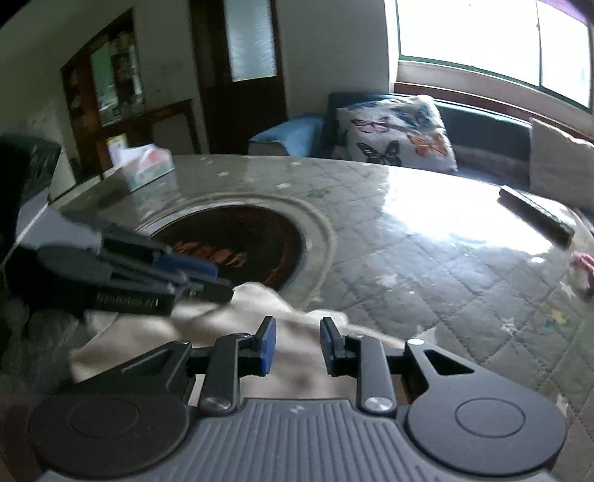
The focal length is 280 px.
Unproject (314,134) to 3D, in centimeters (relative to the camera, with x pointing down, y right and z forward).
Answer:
(-71.9, 10.2, 150.7)

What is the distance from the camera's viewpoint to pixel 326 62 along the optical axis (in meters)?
1.569

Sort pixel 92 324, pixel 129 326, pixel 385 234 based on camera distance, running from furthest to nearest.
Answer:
pixel 385 234 > pixel 92 324 > pixel 129 326

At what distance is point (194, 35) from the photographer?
1718 mm

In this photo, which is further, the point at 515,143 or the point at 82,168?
the point at 82,168

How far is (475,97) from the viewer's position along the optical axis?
1484mm

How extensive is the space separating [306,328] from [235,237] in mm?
204

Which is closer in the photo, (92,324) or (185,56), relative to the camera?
(92,324)

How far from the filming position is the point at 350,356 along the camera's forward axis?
0.091 metres

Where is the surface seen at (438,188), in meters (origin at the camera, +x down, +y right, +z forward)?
(-0.116, 0.237, 0.412)

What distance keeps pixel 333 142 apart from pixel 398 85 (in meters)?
0.804

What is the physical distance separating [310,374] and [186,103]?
269.2 cm

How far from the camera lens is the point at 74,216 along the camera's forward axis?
17.3cm

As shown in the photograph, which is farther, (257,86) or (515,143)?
(257,86)

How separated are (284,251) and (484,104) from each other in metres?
2.164

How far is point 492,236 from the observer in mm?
296

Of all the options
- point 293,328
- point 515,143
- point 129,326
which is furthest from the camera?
point 515,143

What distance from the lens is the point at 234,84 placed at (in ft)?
6.953

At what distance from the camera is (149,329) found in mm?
192

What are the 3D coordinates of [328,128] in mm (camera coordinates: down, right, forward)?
(-812, 199, 1606)

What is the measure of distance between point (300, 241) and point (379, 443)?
280mm

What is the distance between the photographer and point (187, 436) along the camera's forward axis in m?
0.045

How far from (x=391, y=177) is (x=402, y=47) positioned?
7.628 ft
